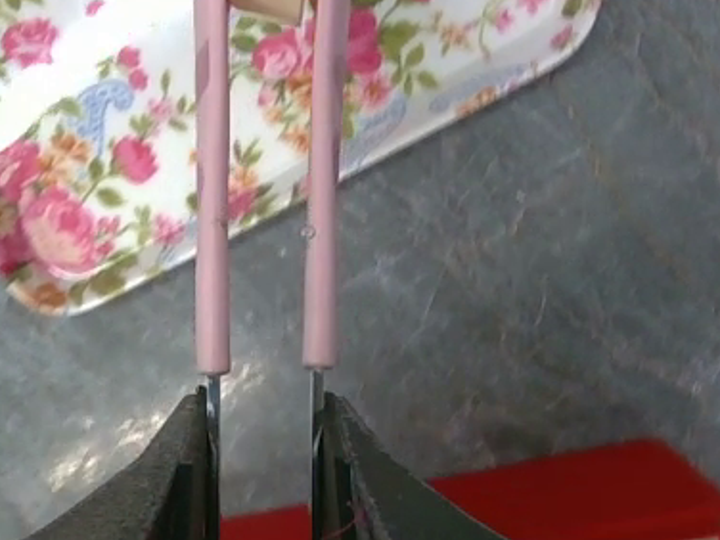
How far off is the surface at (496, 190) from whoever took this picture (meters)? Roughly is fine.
0.26 meters
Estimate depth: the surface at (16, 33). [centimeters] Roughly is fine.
24 centimeters
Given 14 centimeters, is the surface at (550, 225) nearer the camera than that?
No
